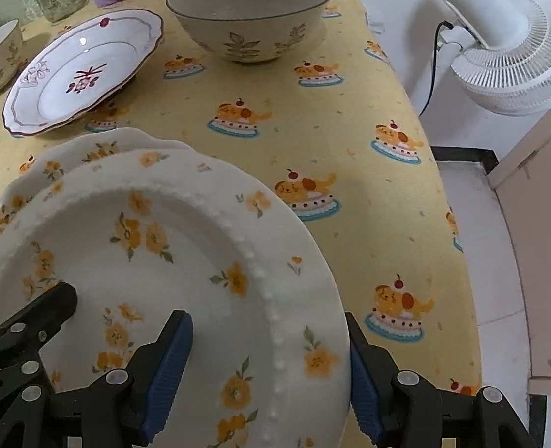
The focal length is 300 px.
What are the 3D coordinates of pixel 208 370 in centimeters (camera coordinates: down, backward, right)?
(6.0, -11.3, -2.7)

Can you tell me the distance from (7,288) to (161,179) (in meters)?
0.11

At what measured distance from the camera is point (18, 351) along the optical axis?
77mm

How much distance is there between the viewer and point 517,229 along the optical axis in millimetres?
891

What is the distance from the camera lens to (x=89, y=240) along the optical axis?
0.426ft

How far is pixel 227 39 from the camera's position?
6.83 inches

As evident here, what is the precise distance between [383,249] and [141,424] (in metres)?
0.15

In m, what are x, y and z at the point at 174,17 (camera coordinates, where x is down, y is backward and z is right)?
(-0.234, -0.269, -0.109)

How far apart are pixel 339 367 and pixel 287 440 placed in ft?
0.10

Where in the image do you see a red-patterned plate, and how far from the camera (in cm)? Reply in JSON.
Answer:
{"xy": [81, 70], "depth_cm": 23.4}

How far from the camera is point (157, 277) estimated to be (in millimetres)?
128

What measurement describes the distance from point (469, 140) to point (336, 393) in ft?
3.76

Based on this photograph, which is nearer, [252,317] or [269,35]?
[252,317]

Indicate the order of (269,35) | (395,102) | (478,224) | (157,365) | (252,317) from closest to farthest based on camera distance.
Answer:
(157,365), (252,317), (269,35), (395,102), (478,224)

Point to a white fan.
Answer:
(509, 47)

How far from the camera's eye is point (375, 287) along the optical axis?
0.16 m

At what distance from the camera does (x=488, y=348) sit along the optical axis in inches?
31.22

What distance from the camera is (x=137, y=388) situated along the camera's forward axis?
2.60 inches

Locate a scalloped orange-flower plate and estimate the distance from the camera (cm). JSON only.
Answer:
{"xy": [85, 154], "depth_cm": 16.2}

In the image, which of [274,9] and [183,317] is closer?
[183,317]
